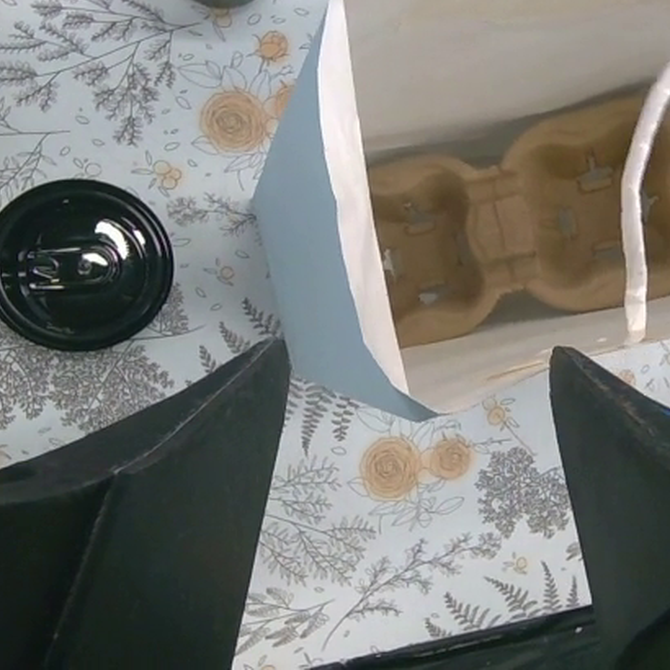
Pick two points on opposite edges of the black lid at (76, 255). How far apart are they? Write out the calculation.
Physical size ≈ 8.8 cm
Opposite edges: (76, 180), (76, 350)
Size in pixels = 350 - 180 = 170 px
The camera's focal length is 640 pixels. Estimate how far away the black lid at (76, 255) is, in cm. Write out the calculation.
Depth = focal length · physical size / size in pixels = 640 · 8.8 / 170 = 33.1 cm
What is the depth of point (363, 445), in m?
0.406
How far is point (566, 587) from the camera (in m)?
0.445
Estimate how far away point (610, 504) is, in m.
0.103
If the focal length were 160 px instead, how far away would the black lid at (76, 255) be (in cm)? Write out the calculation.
Depth = focal length · physical size / size in pixels = 160 · 8.8 / 170 = 8.3 cm
